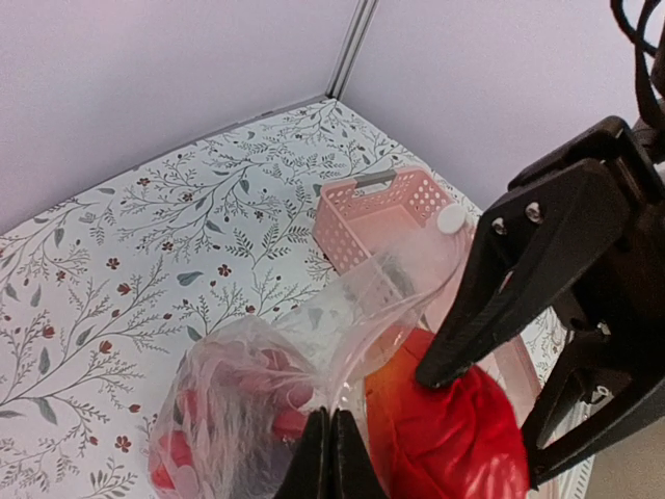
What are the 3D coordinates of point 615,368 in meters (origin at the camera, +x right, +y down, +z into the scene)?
(0.109, 0.047, 0.098)

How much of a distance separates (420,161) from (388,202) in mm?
212

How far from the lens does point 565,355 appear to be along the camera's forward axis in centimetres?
12.9

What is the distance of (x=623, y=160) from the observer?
8.4 cm

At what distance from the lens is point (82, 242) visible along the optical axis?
0.377 meters

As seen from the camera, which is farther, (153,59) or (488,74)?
(488,74)

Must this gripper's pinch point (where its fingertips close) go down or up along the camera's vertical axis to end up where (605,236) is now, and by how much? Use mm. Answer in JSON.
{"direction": "up", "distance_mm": 54}

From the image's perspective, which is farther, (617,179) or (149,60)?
(149,60)

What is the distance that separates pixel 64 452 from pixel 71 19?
0.450 meters

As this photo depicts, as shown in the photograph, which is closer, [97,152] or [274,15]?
[97,152]

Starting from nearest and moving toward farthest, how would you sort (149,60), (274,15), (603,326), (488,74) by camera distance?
(603,326) < (149,60) < (274,15) < (488,74)

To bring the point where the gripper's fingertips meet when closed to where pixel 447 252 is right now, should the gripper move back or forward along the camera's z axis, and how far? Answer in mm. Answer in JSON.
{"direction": "forward", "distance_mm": 58}

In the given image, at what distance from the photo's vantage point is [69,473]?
0.226 metres

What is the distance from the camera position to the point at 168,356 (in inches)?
13.33

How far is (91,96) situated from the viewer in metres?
0.354

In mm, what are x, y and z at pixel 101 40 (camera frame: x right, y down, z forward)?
(-270, -243, 311)

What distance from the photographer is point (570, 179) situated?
0.274 ft

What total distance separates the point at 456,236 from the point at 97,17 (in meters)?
0.432

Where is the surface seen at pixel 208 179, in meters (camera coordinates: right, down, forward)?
(-0.182, -0.099, 0.508)

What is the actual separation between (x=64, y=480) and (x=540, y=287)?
399 mm

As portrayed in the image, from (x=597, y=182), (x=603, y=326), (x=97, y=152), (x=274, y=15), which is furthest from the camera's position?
(x=274, y=15)

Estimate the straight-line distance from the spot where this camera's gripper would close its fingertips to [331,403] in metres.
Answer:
0.007

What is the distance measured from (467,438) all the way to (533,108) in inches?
26.64

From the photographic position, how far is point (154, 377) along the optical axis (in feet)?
1.047

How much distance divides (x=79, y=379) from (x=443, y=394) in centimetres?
35.7

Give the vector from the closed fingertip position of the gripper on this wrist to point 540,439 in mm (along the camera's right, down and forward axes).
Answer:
(79, 21, 9)

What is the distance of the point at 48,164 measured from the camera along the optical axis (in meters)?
0.357
